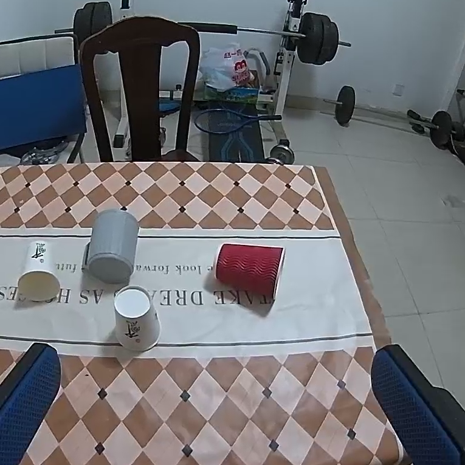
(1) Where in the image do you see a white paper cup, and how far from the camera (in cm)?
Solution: x=39, y=268, 55.6 centimeters
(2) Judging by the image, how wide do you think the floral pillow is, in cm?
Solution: I can't tell, because I don't see any floral pillow.
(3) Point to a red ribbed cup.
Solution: x=251, y=268
